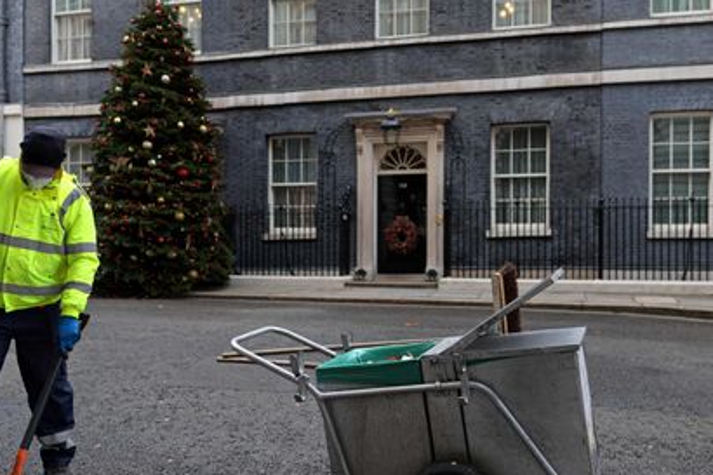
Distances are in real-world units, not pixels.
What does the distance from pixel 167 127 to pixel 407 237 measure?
17.7 ft

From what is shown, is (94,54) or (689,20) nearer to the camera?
(689,20)

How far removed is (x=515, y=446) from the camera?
3835 millimetres

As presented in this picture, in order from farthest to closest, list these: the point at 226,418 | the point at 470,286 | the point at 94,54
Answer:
the point at 94,54 → the point at 470,286 → the point at 226,418

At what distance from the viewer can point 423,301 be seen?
51.3ft

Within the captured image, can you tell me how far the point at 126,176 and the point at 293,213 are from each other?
4.38 metres

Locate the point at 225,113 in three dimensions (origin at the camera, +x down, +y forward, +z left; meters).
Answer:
(-2.89, 20.84, 3.08)

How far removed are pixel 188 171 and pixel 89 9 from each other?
753cm

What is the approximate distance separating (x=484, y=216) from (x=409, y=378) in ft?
49.7

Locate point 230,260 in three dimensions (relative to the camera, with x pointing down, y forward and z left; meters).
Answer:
(0.47, 18.63, 2.64)

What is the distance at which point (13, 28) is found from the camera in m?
23.0

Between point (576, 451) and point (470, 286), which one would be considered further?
point (470, 286)

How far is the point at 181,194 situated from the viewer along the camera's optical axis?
676 inches

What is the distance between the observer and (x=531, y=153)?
61.5 ft

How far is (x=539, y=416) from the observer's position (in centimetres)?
380

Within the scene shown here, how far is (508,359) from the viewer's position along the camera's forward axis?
3764mm

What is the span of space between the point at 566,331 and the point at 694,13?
15.7m

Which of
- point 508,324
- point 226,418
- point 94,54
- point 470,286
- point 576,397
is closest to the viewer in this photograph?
point 576,397

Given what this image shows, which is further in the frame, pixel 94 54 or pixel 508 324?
pixel 94 54

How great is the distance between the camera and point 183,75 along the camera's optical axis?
1821cm

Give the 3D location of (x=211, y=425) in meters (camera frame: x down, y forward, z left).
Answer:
(1.31, 6.20, 1.02)

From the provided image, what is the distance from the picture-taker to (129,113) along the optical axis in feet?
57.5

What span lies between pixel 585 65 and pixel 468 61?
2410 mm
